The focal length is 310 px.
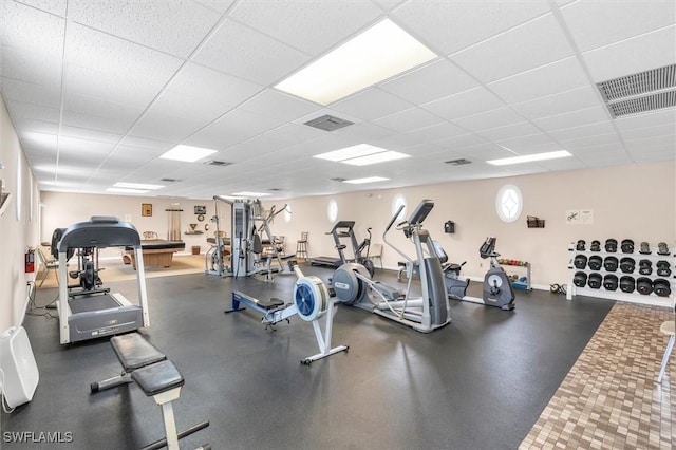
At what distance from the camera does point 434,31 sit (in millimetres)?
1760

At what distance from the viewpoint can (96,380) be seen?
269cm

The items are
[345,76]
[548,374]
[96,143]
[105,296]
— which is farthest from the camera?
[105,296]

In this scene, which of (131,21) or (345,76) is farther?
(345,76)

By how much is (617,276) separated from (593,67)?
5136 mm

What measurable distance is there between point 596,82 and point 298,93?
2.33 m

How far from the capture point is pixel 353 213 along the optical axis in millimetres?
10547

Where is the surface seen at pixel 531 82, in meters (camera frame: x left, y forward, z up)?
(-1.49, 2.39, 1.10)

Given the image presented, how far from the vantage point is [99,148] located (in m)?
4.43

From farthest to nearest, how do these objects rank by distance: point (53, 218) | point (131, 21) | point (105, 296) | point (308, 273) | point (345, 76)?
point (53, 218) → point (308, 273) → point (105, 296) → point (345, 76) → point (131, 21)

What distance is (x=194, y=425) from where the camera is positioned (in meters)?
2.06

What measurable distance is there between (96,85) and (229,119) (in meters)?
1.12

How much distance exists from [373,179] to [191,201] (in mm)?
9266

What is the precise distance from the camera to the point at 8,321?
308 centimetres

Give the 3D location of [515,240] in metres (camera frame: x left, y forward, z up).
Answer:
(-3.96, 6.90, -0.34)

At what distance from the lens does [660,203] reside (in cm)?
525

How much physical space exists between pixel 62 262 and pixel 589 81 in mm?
5496

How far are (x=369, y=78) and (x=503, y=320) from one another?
3.91m

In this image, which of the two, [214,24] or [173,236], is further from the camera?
[173,236]

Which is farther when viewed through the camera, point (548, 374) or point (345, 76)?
point (548, 374)

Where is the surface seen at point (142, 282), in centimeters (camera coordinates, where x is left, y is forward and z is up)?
(256, 406, -75)

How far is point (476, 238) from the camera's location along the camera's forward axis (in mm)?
7535

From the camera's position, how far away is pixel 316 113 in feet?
10.1
